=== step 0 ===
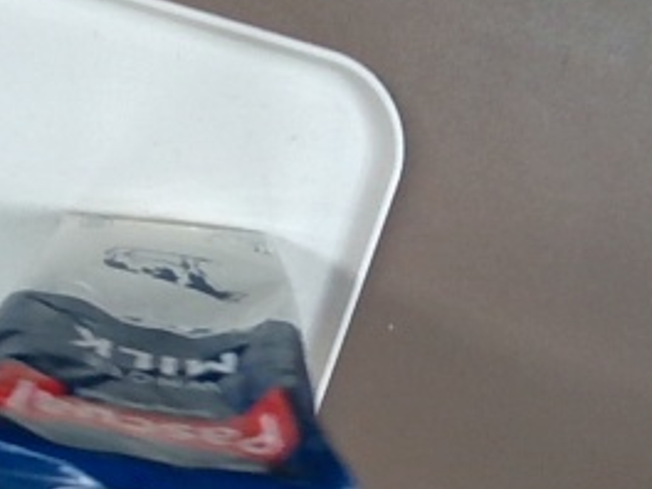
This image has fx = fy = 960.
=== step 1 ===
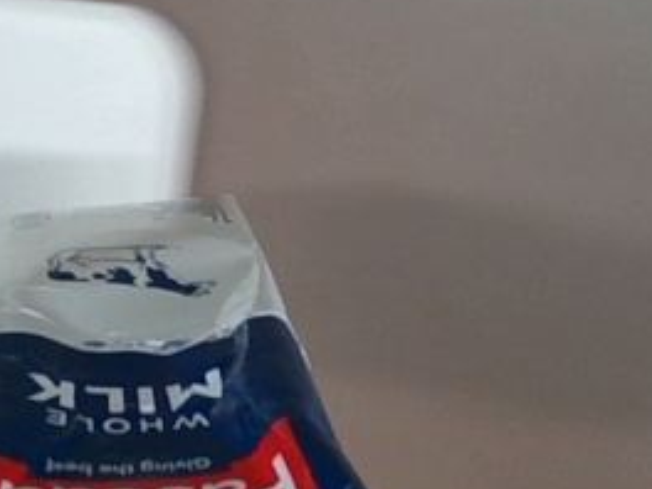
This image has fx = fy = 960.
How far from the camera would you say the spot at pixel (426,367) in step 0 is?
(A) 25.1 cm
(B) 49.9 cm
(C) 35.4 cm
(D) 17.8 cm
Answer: C
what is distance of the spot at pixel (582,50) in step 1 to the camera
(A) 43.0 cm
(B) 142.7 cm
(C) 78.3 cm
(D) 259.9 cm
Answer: A
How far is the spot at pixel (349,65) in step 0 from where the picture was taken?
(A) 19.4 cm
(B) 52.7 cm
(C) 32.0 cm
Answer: C
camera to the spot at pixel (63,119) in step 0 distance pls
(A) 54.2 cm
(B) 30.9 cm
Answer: B
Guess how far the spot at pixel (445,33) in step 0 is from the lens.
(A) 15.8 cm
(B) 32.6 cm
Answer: B
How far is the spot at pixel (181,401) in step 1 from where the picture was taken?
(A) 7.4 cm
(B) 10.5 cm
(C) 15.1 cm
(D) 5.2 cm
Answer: C
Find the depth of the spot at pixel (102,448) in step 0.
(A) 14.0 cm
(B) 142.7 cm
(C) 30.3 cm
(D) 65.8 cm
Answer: A
